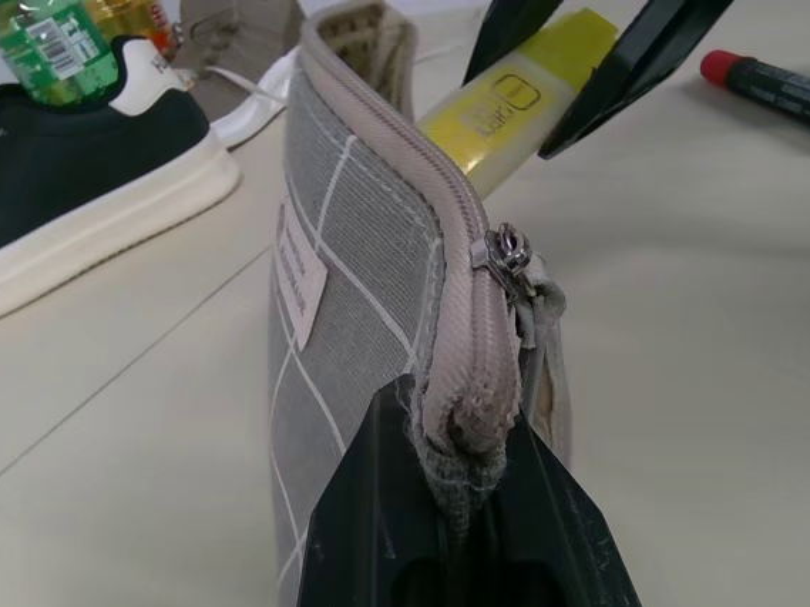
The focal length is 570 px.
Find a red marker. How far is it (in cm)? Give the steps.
Pixel: (803, 99)
Edge pixels: (766, 105), (782, 69)
Apparent span = √((782 - 766)² + (105 - 69)²) = 39 px
Physical span ≈ 1.9 cm
Distance from the camera = focal length × physical span / apparent span = 570 × 1.9 / 39 = 27.8 cm
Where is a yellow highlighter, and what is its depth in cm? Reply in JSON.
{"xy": [493, 124], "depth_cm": 14.5}
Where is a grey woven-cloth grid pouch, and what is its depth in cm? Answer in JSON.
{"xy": [379, 298], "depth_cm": 11.3}
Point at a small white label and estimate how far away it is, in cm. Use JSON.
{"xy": [301, 270], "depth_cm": 14.5}
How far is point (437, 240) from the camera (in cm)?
8.7
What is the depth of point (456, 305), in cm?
7.1
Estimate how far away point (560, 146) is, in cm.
15.9
